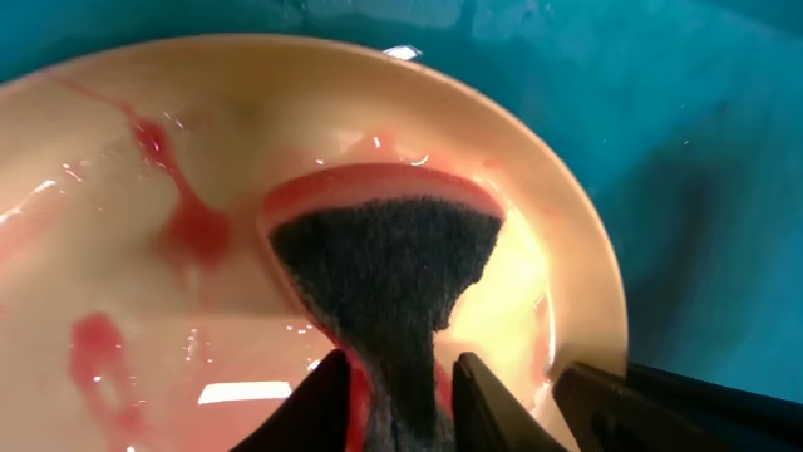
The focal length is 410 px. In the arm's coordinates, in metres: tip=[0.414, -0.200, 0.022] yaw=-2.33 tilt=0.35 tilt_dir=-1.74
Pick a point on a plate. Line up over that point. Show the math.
Plate: at (52, 163)
Where the gripper would land: (399, 371)
Error right in the image ≈ -0.070 m
Error up in the image ≈ 0.047 m
Image right, in the arm's axes = (cos(yaw), sin(yaw)) = (cos(-2.33), sin(-2.33)) = (-0.688, -0.725)
Image up, in the arm's axes = (-sin(yaw), cos(yaw)) = (0.725, -0.688)
Move = error right * image right + error up * image up = -0.070 * (-0.688, -0.725) + 0.047 * (0.725, -0.688) = (0.082, 0.018) m
Goal = tip + move = (0.414, -0.200) + (0.082, 0.018) = (0.496, -0.182) m
Distance to move = sqrt(0.082^2 + 0.018^2) = 0.084 m
Lined up already (within 0.02 m)? 0.084 >= 0.02, so no
